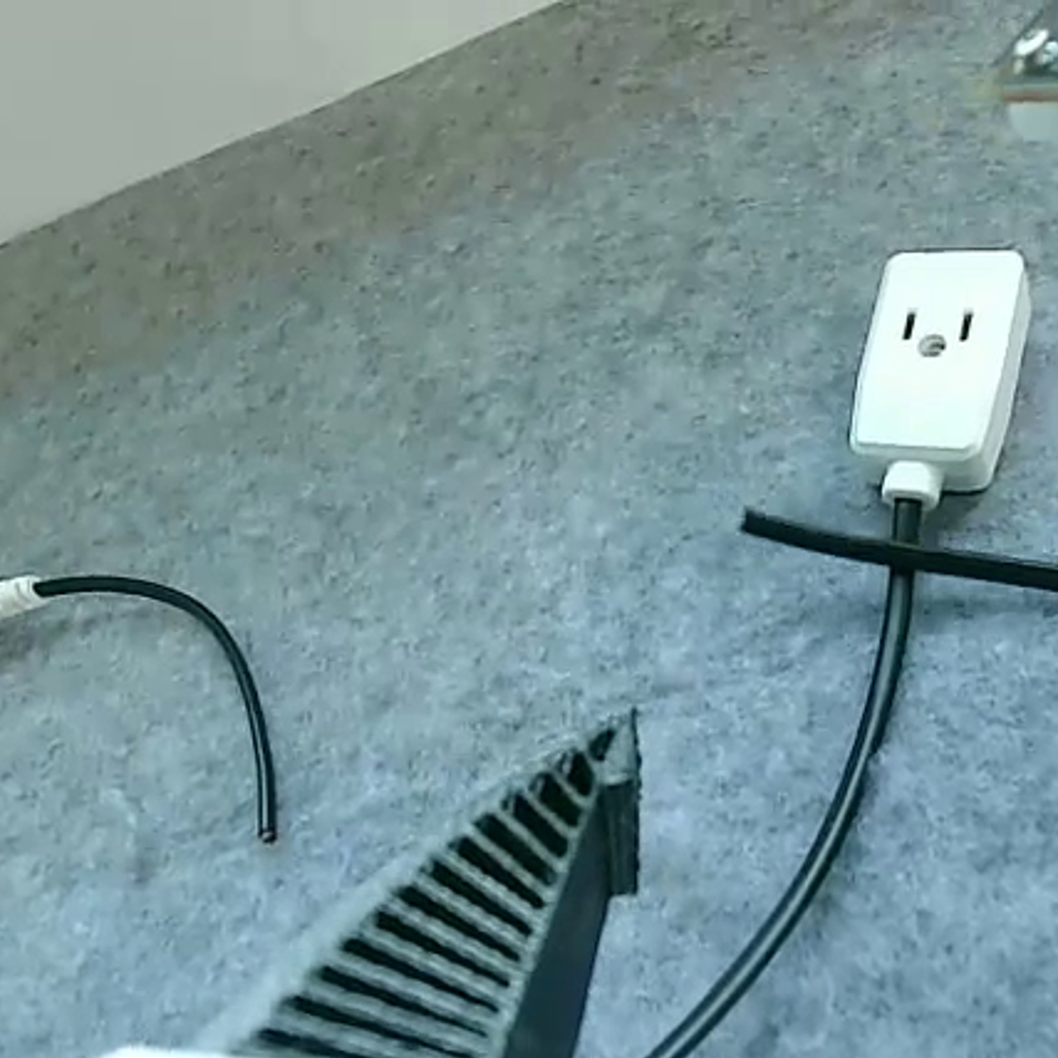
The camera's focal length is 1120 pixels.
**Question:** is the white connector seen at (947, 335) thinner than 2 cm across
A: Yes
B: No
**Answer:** B: No

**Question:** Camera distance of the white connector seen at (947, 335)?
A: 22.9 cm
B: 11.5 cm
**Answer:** A: 22.9 cm

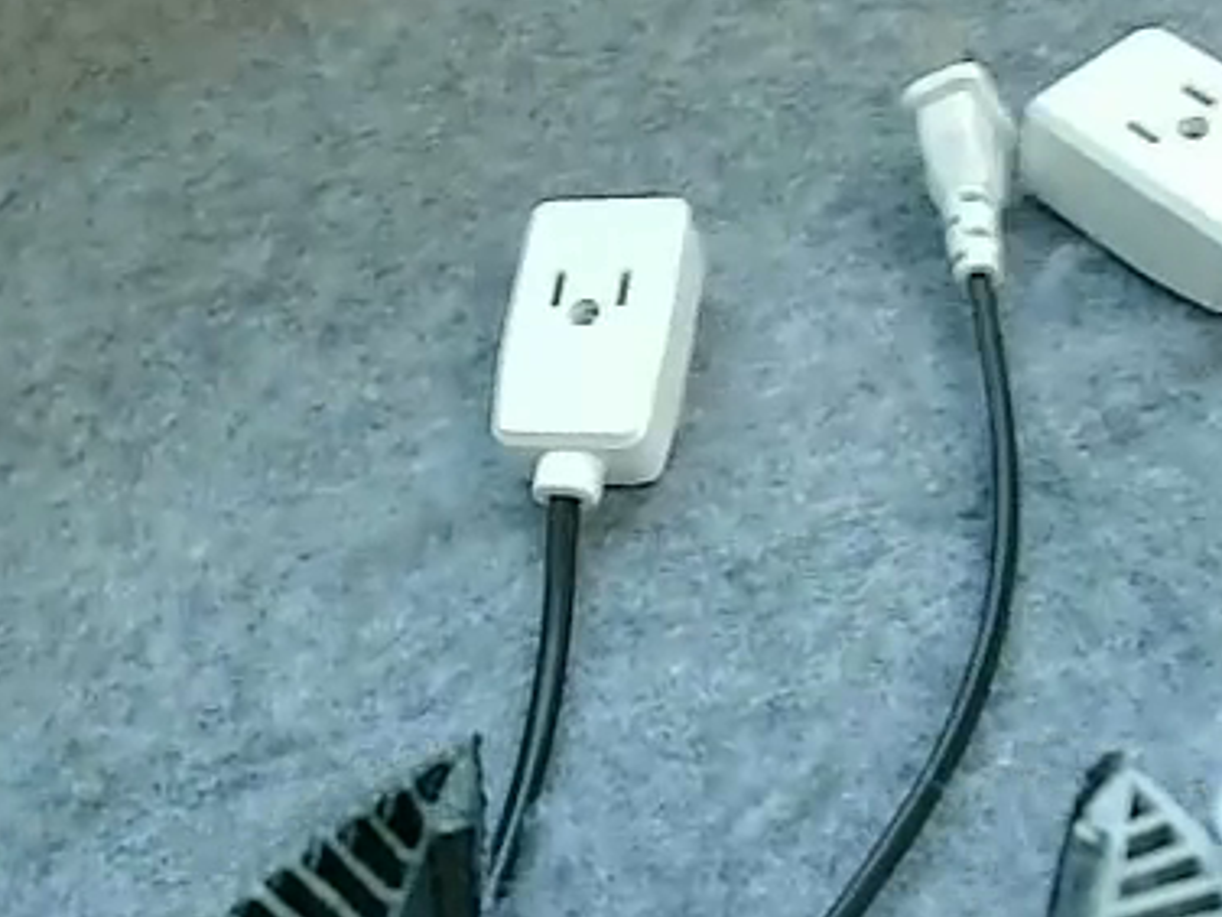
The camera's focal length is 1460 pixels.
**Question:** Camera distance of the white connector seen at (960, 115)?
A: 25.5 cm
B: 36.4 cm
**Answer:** A: 25.5 cm

